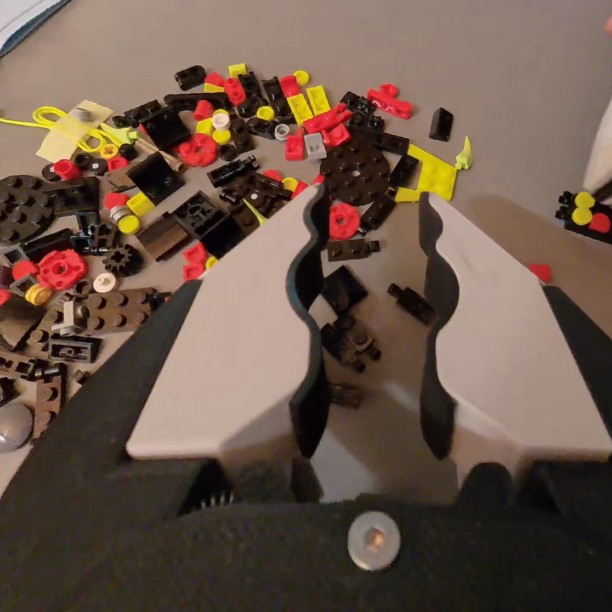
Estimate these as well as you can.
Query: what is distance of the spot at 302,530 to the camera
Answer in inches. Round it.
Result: 2
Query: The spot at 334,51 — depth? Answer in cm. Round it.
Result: 21
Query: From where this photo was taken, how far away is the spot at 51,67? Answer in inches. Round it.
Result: 9
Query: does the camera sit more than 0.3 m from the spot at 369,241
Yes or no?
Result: No
